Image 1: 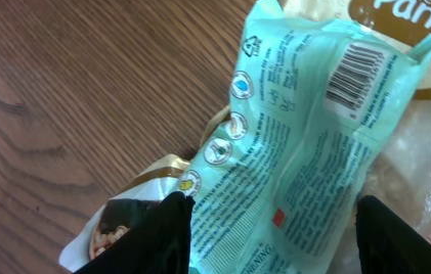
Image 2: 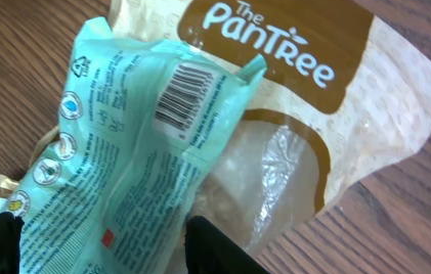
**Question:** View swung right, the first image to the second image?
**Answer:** Yes

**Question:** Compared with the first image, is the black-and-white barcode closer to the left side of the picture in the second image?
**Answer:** Yes

